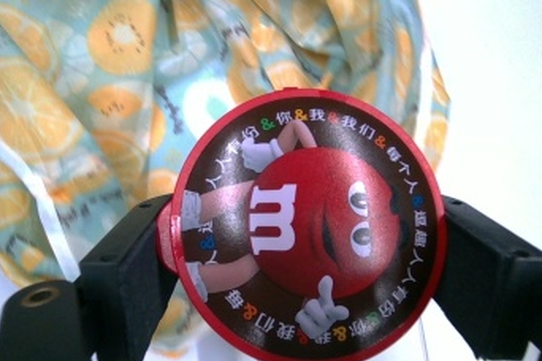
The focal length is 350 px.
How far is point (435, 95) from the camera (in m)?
0.222
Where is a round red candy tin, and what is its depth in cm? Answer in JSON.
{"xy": [309, 230], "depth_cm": 7.9}
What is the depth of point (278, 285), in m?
0.079
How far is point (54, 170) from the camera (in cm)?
16.3
